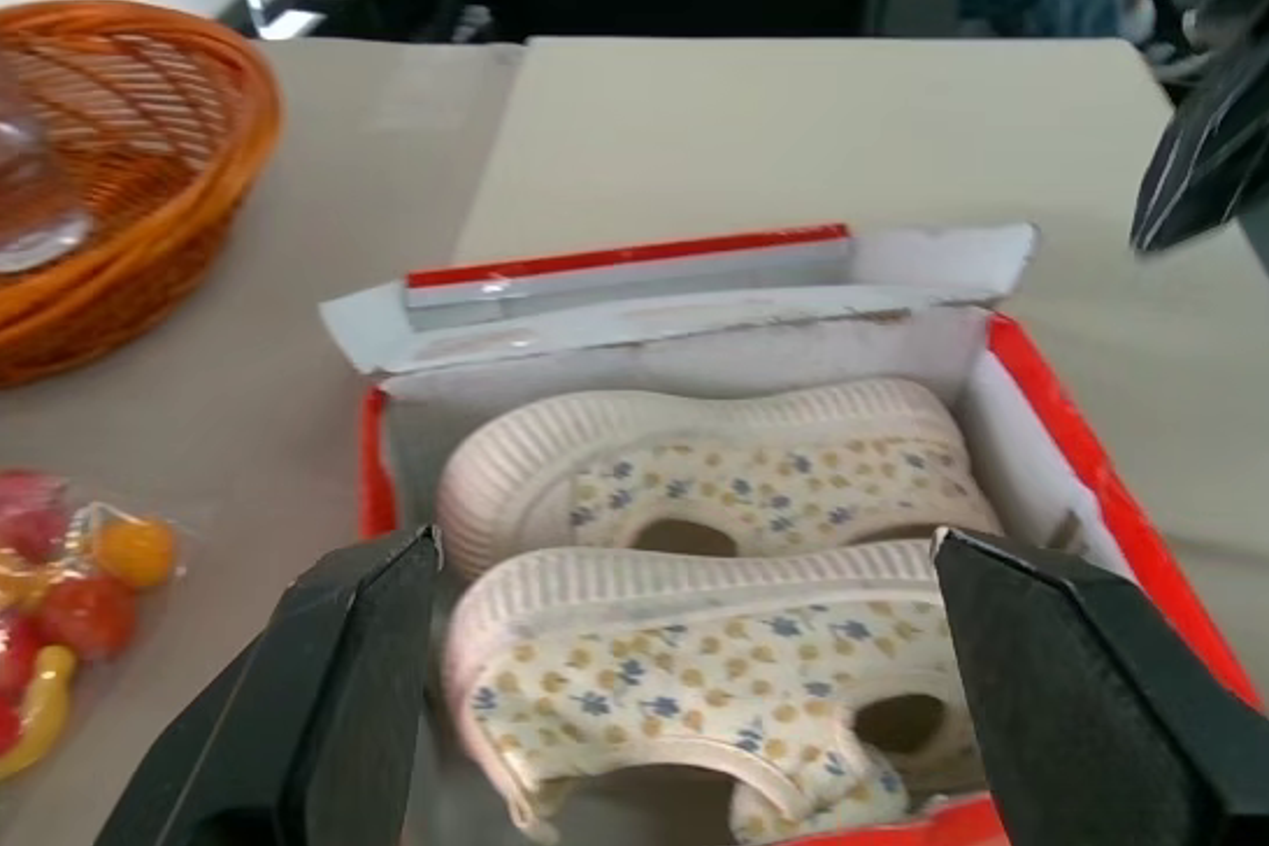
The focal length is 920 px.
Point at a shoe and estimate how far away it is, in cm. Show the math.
Position in the image: (812, 470)
Endpoints: (440, 489), (965, 454)
Apparent span = √((965 - 440)² + (489 - 454)²) = 526 px
Actual span ≈ 15.0 cm
Distance = focal length × actual span / apparent span = 920 × 15.0 / 526 = 26.2 cm
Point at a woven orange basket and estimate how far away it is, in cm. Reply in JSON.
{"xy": [156, 103], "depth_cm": 40.3}
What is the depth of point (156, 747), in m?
0.064
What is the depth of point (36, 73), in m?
0.400
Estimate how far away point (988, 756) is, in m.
0.090
